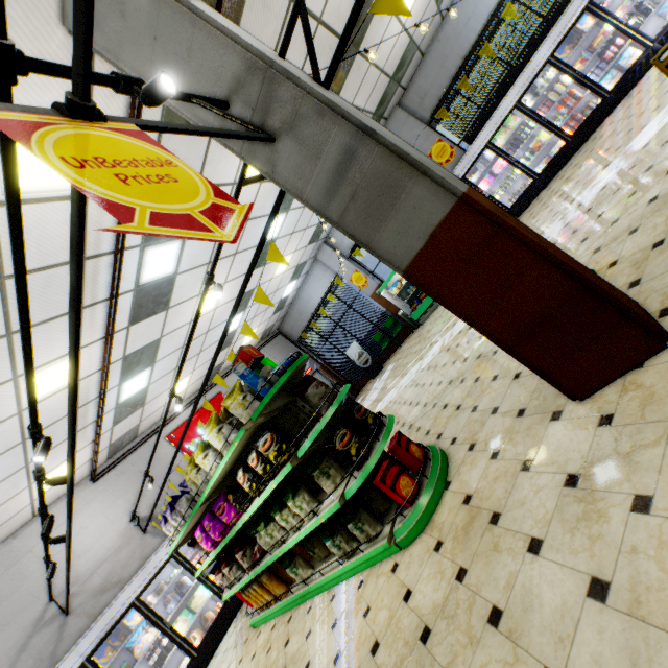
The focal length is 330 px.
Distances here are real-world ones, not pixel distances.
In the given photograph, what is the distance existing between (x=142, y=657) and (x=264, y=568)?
15.0 feet

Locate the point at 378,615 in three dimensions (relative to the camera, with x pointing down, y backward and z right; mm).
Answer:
(2370, -2814, 374)

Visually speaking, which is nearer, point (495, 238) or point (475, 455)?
point (495, 238)

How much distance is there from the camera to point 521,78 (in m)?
8.28

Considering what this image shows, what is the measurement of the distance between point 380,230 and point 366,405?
9313 millimetres

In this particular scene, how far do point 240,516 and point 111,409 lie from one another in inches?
186

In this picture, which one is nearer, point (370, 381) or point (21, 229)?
point (21, 229)

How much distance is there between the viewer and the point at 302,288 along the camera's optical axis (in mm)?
14836

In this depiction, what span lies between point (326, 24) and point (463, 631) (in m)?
7.61

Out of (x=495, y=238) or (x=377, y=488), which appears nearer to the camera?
(x=495, y=238)

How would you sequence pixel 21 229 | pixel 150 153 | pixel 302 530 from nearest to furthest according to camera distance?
1. pixel 150 153
2. pixel 21 229
3. pixel 302 530

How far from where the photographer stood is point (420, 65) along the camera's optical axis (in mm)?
9883

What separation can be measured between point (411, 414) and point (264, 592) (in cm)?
354

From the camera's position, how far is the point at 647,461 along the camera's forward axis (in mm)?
1682

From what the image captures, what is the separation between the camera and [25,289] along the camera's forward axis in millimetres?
2035

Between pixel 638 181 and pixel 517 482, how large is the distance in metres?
4.08

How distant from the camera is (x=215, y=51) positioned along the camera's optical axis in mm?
2346

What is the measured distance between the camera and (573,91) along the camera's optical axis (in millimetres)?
8086

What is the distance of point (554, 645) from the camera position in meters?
1.50

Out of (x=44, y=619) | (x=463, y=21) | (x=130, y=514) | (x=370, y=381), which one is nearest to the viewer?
(x=44, y=619)

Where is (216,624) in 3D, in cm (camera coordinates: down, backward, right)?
(626, -719, -253)

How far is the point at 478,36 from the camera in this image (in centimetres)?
901

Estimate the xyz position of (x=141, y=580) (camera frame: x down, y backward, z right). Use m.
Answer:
(5.24, -7.09, -4.09)
